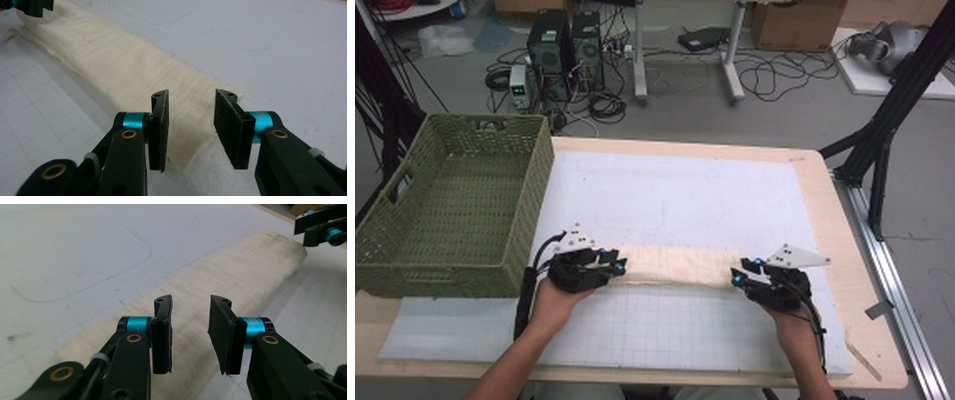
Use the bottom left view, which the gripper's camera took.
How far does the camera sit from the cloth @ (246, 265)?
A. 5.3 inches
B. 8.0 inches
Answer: B. 8.0 inches
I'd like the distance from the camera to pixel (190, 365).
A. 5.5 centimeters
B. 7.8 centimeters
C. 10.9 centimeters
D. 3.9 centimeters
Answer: C. 10.9 centimeters
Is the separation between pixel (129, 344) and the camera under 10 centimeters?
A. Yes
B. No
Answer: A. Yes
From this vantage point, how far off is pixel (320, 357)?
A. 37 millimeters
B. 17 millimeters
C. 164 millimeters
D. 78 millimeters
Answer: C. 164 millimeters
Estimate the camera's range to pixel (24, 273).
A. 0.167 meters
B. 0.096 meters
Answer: A. 0.167 meters
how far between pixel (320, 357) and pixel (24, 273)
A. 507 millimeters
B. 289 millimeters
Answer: B. 289 millimeters
